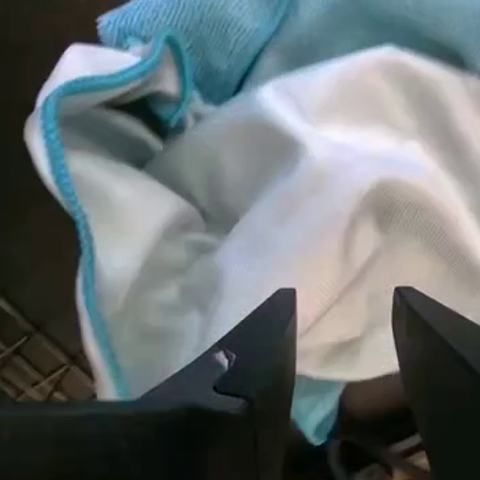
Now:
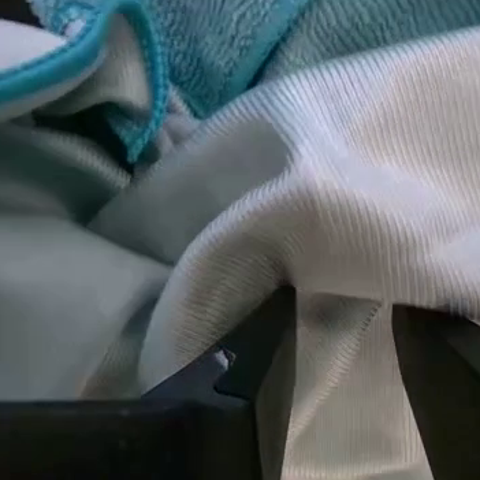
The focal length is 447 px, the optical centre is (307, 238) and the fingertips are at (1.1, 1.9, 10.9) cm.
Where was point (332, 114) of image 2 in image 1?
[298, 104]
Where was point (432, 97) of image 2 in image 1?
[351, 91]
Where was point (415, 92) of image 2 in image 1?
[340, 88]
